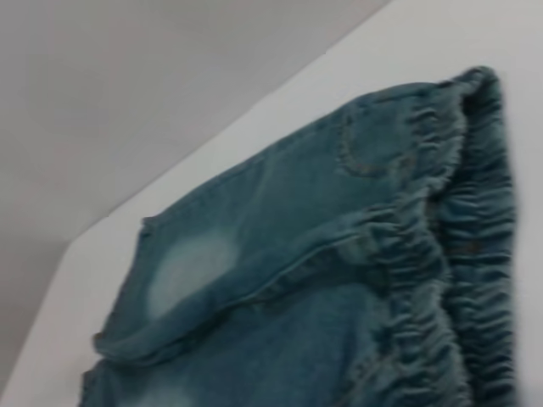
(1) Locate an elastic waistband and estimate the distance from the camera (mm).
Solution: (450, 255), 276 millimetres
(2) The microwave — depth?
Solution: Not in the image.
